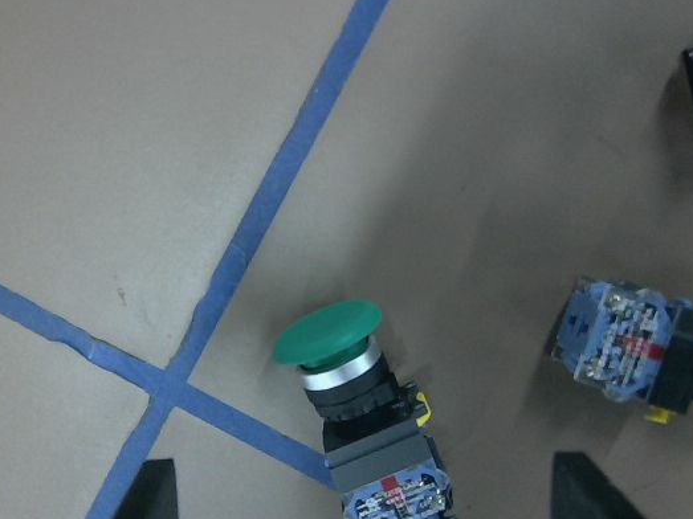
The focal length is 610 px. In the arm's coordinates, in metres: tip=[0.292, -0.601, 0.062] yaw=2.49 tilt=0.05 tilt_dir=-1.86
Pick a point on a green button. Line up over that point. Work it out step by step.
Green button: pixel (349, 367)
Spot straight below the gripper: (352, 419)
Gap right in the image ~ -0.001 m
Gap up in the image ~ 0.018 m
Image right, in the arm's axes = (cos(yaw), sin(yaw)) = (cos(2.49), sin(2.49)) = (-0.795, 0.606)
Image up, in the arm's axes = (-sin(yaw), cos(yaw)) = (-0.606, -0.795)
Move = gap right * image right + gap up * image up = -0.001 * (-0.795, 0.606) + 0.018 * (-0.606, -0.795) = (-0.010, -0.015) m
New position = tip + move = (0.292, -0.601) + (-0.010, -0.015) = (0.282, -0.616) m
Length of the move = sqrt((-0.010)**2 + (-0.015)**2) = 0.018 m
Lined up before the move (within 0.02 m)? 0.018 < 0.02, so yes
